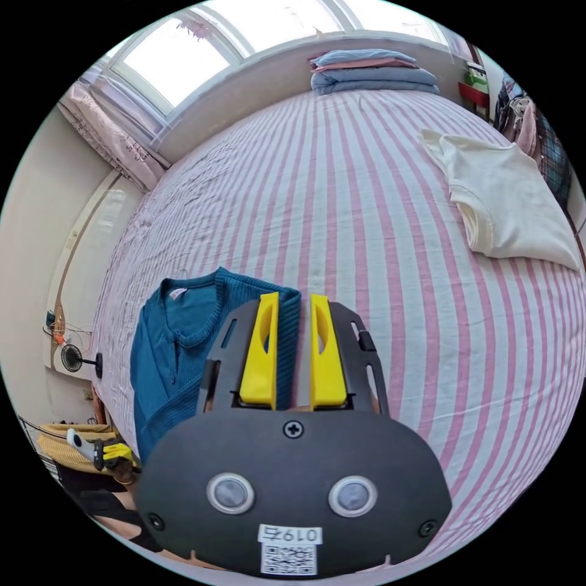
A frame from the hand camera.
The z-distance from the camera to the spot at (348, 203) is 24.8 cm.
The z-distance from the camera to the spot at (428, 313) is 16.0 cm.
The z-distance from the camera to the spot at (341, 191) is 26.1 cm.
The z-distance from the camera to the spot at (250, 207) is 34.7 cm.
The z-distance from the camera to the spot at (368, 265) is 20.7 cm.
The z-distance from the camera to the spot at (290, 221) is 28.4 cm.
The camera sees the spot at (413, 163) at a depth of 21.7 cm.
